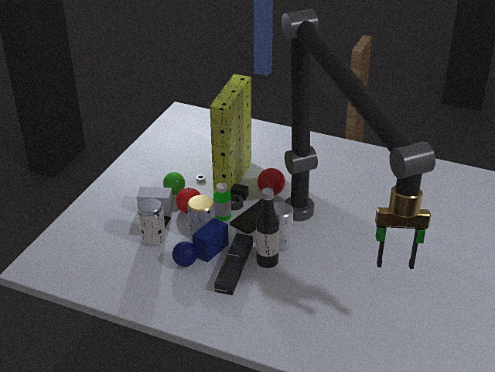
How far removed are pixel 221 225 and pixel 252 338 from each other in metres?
0.36

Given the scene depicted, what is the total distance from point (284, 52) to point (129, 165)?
270.1 cm

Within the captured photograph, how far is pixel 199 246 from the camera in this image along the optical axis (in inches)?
80.74

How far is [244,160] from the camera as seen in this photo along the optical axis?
2362mm

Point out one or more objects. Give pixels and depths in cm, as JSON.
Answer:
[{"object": "box", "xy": [233, 264], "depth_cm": 201.0}, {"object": "ball", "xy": [184, 253], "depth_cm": 201.2}]

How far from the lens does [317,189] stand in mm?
2328

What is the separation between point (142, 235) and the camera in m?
2.11

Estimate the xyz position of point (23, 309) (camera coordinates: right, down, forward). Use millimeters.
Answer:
(-903, 498, 3117)

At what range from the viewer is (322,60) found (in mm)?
1822

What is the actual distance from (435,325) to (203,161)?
0.93 meters

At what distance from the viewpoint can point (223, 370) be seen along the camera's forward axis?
112.42 inches

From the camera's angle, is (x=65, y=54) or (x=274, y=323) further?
(x=65, y=54)

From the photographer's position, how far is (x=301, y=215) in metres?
2.19

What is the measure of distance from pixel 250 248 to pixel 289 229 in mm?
121

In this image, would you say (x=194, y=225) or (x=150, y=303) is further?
(x=194, y=225)

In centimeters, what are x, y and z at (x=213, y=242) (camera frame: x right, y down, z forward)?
(-9.0, 15.1, 205.7)

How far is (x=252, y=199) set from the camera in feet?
7.51

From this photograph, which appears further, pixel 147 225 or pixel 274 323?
pixel 147 225
